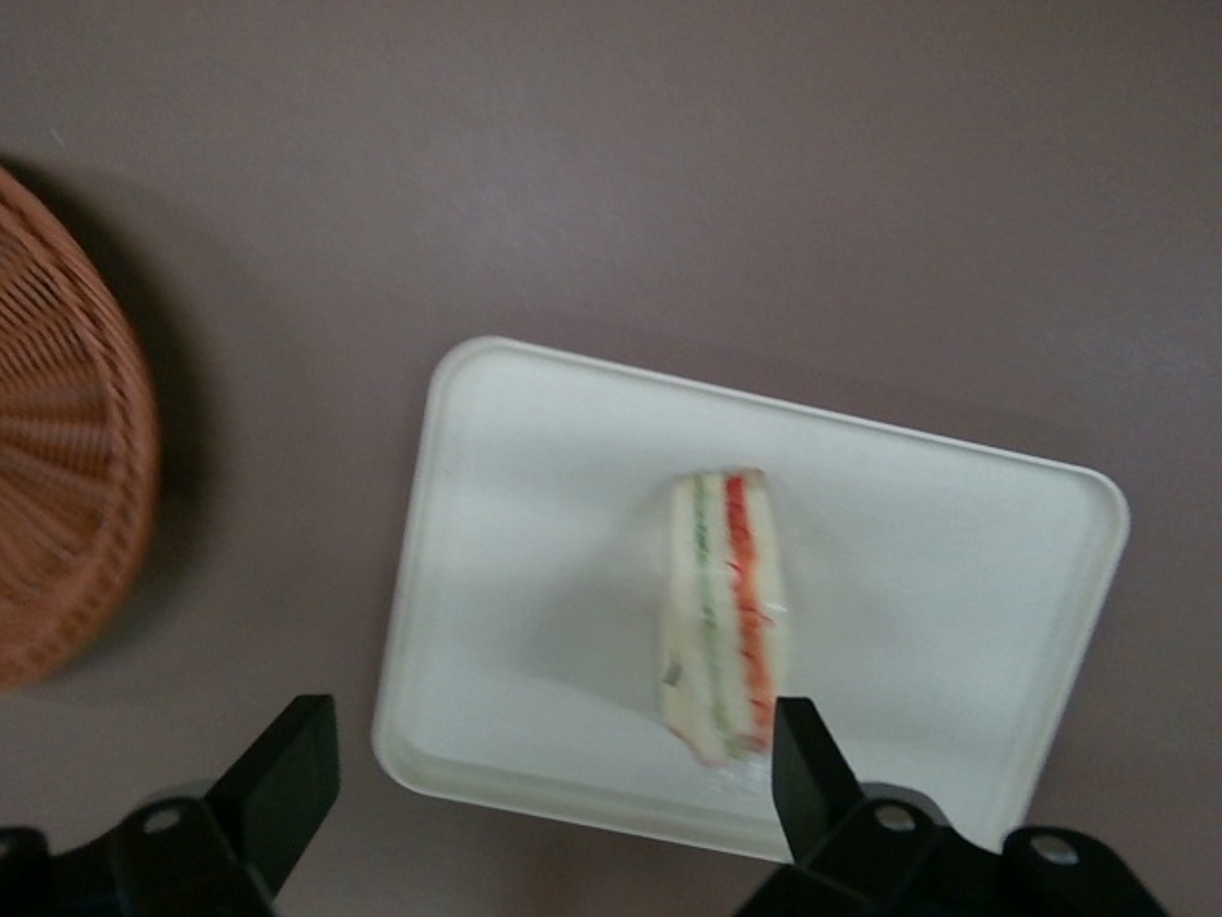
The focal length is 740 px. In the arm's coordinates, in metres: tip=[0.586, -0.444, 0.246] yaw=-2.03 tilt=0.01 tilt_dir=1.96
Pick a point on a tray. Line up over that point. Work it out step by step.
Tray: at (516, 554)
Where the gripper would land: (593, 489)
Offset right in the picture: about -0.043 m
Offset up in the picture: about -0.037 m
Picture right, in the arm's axes = (cos(yaw), sin(yaw)) = (cos(-2.03), sin(-2.03)) = (-0.443, -0.896)
Picture up, in the arm's axes = (-sin(yaw), cos(yaw)) = (0.896, -0.443)
Move = offset right * picture right + offset up * picture up = -0.043 * (-0.443, -0.896) + (-0.037) * (0.896, -0.443) = (-0.014, 0.055) m
Target = tip + move = (0.586, -0.444) + (-0.014, 0.055) = (0.572, -0.389) m
Distance to move = sqrt((-0.014)^2 + 0.055^2) = 0.057 m
Lined up already (within 0.02 m)? 0.057 >= 0.02, so no
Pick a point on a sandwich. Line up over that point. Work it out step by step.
Sandwich: at (720, 614)
Where the gripper would land: (593, 489)
Offset right in the picture: about 0.061 m
Offset up in the picture: about -0.049 m
Picture right, in the arm's axes = (cos(yaw), sin(yaw)) = (cos(-2.03), sin(-2.03)) = (-0.443, -0.896)
Picture up, in the arm's axes = (-sin(yaw), cos(yaw)) = (0.896, -0.443)
Move = offset right * picture right + offset up * picture up = 0.061 * (-0.443, -0.896) + (-0.049) * (0.896, -0.443) = (-0.071, -0.033) m
Target = tip + move = (0.586, -0.444) + (-0.071, -0.033) = (0.515, -0.477) m
Distance to move = sqrt((-0.071)^2 + (-0.033)^2) = 0.078 m
Lined up already (within 0.02 m)? 0.078 >= 0.02, so no
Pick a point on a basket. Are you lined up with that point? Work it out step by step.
Basket: at (67, 497)
Where the gripper would land: (593, 489)
Offset right in the picture: about -0.280 m
Offset up in the picture: about 0.001 m
Picture right, in the arm's axes = (cos(yaw), sin(yaw)) = (cos(-2.03), sin(-2.03)) = (-0.443, -0.896)
Picture up, in the arm's axes = (-sin(yaw), cos(yaw)) = (0.896, -0.443)
Move = offset right * picture right + offset up * picture up = -0.280 * (-0.443, -0.896) + 0.001 * (0.896, -0.443) = (0.125, 0.250) m
Target = tip + move = (0.586, -0.444) + (0.125, 0.250) = (0.711, -0.194) m
Distance to move = sqrt(0.125^2 + 0.250^2) = 0.280 m
Lined up (within 0.02 m)? 0.280 >= 0.02, so no
